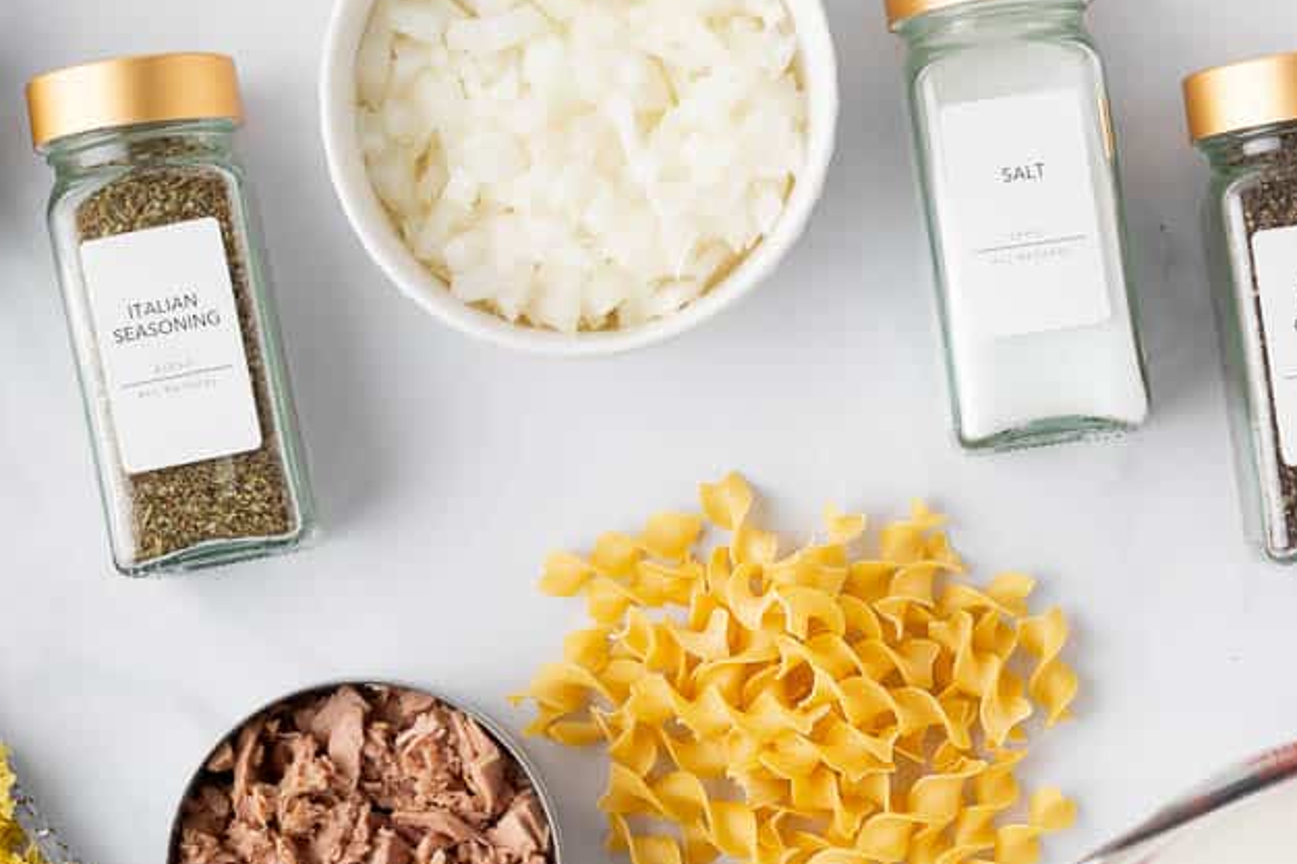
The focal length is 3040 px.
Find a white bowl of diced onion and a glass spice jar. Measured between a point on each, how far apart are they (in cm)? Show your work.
White bowl of diced onion: pixel (597, 187), depth ≈ 67.4 cm
Glass spice jar: pixel (168, 311), depth ≈ 66.8 cm
Gap across the image ≈ 9.8 cm
Depth gap = 67.4 - 66.8 = 0.6 cm
Distance = sqrt(gap across the image^2 + depth gap^2) = sqrt(9.8^2 + 0.6^2) = 9.8 cm
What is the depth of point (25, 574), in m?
0.71
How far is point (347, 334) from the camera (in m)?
0.71
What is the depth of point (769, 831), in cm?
69.6
